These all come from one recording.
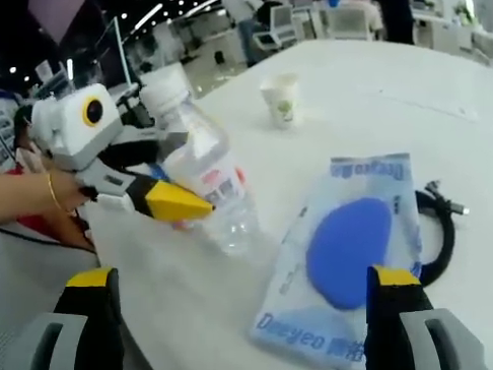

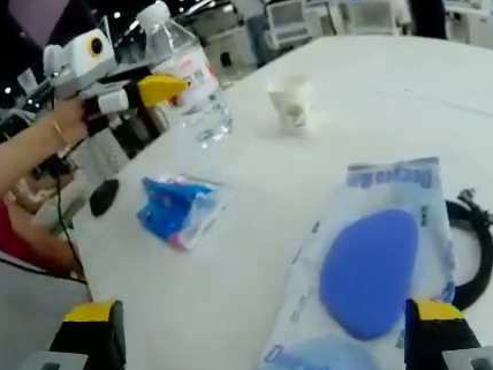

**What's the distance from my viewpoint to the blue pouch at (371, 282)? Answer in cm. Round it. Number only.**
15

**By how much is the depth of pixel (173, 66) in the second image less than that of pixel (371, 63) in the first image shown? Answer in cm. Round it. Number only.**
28

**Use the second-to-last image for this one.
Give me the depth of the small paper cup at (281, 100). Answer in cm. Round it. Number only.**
33

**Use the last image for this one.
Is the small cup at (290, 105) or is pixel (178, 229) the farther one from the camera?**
small cup at (290, 105)

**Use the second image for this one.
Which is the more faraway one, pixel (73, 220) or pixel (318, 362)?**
pixel (73, 220)

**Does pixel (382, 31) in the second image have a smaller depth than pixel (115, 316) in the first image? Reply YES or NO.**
NO

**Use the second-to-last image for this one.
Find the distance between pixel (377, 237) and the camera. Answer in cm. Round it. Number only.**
16

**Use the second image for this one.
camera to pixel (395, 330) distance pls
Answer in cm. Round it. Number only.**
12

